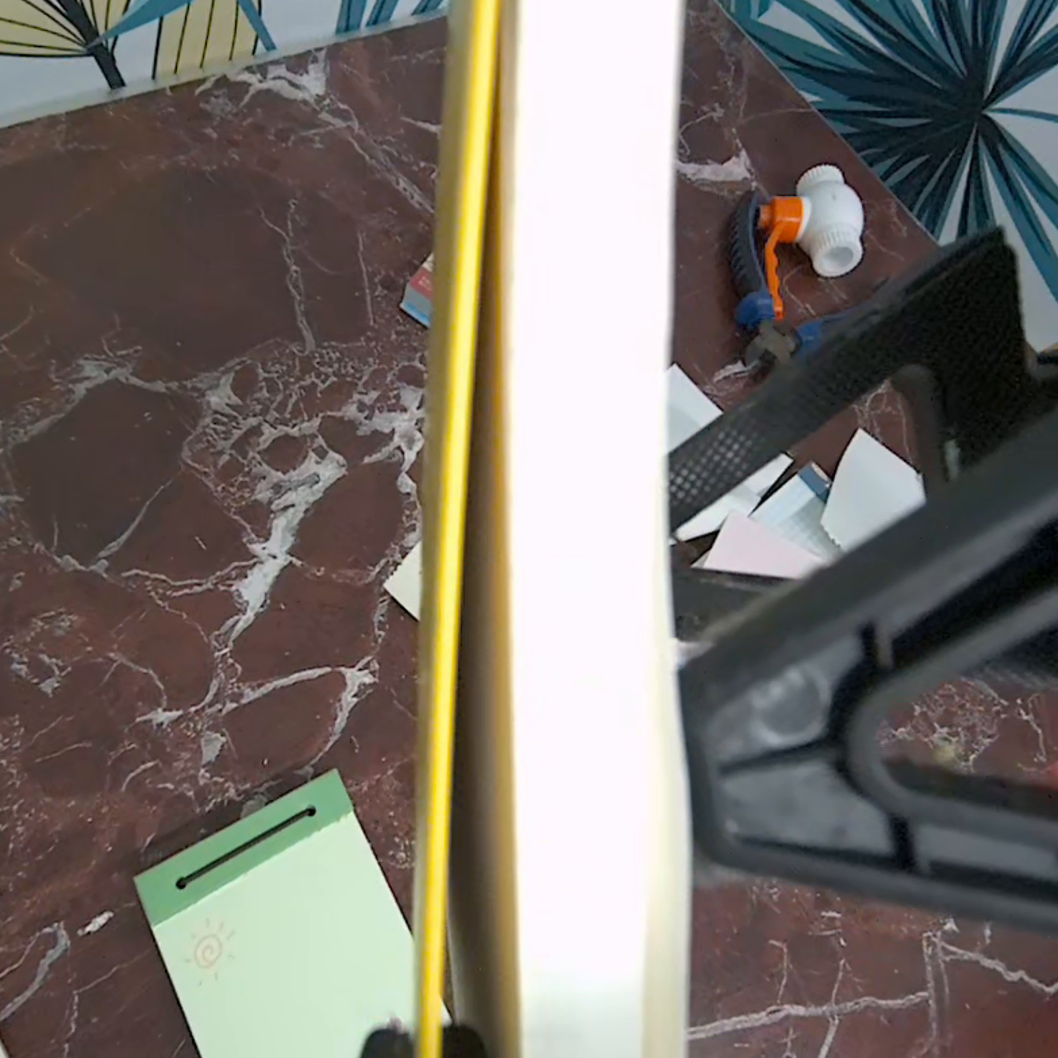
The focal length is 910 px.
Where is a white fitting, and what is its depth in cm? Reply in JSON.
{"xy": [830, 238], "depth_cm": 60.3}
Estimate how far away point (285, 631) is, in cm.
43.4
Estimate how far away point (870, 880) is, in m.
0.079
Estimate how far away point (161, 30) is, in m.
0.574
